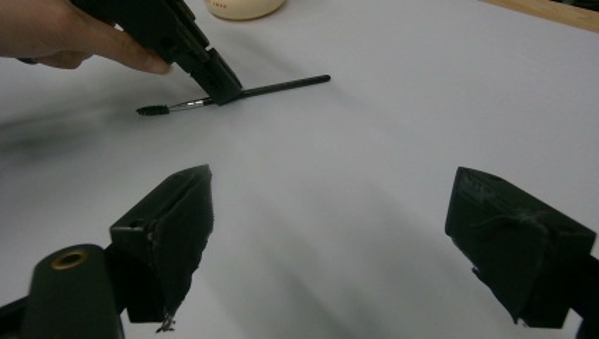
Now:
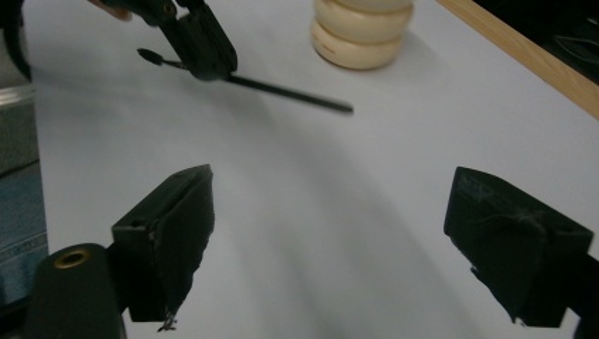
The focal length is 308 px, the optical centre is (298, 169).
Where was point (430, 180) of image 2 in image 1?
[337, 76]
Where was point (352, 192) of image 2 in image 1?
[268, 104]
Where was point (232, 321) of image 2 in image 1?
hidden
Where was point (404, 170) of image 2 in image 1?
[313, 75]
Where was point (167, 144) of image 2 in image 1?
[84, 119]
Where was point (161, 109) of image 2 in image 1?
[73, 95]
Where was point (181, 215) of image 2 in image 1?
on the gripper
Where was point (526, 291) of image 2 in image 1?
on the gripper
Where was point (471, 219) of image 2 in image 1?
on the gripper
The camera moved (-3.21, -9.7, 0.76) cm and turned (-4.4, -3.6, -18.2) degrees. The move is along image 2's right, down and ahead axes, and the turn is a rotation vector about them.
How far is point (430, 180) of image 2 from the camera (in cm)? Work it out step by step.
Same point in image 1: (337, 76)
Lens distortion: small
Corrected for the turn = (337, 76) rotated by (4.4, 3.6, 18.2) degrees = (390, 69)
Shift in y = 69 - 180 = -111 px
Pixels from centre = 69 - 169 = -100 px
Depth = (focal length · move down - pixels from centre · move ahead) / shift = (308 · (-9.7) - (-100) · 0.76) / (-111) = (-2987.6 - (-76)) / (-111) = -2911.6 / (-111) = 26.2 cm
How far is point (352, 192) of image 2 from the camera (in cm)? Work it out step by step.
Same point in image 1: (268, 104)
Lens distortion: small
Corrected for the turn = (268, 104) rotated by (4.4, 3.6, 18.2) degrees = (313, 76)
Shift in y = 76 - 192 = -116 px
Pixels from centre = 76 - 169 = -93 px
Depth = (focal length · move down - pixels from centre · move ahead) / shift = (308 · (-9.7) - (-93) · 0.76) / (-116) = (-2987.6 - (-70.68)) / (-116) = -2916.92 / (-116) = 25.1 cm
